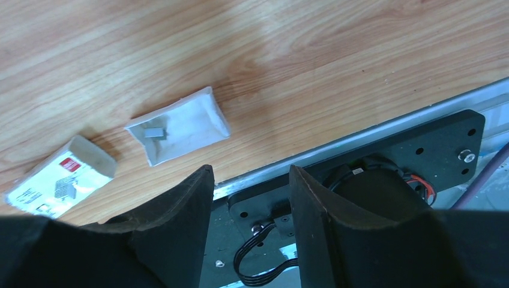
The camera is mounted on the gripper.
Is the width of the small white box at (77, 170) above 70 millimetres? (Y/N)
N

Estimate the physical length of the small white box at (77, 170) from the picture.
about 58 millimetres

